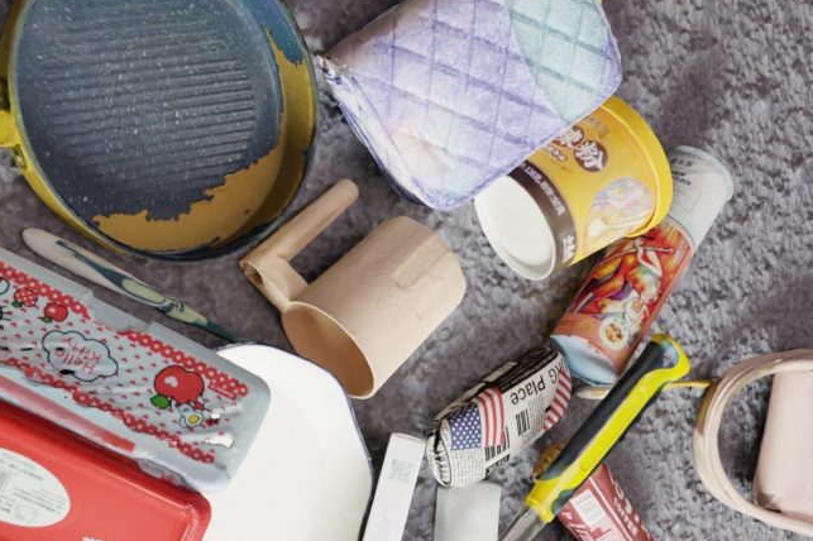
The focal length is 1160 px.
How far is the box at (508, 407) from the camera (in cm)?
91.9
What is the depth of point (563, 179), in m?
0.836
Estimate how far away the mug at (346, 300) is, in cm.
79.7
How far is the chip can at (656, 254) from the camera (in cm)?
98.8
